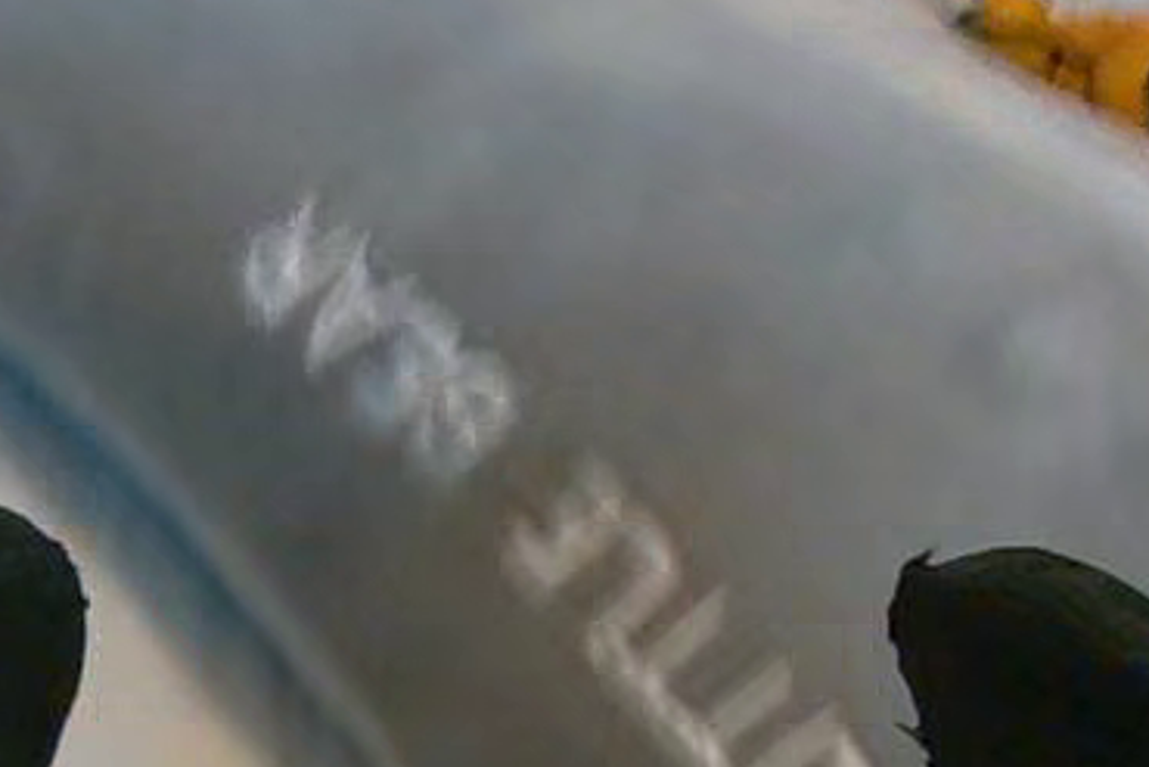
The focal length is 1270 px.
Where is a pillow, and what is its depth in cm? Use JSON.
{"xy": [557, 336], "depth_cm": 23.7}
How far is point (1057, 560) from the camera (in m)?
0.093
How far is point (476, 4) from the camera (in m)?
0.287
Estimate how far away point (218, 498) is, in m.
0.265
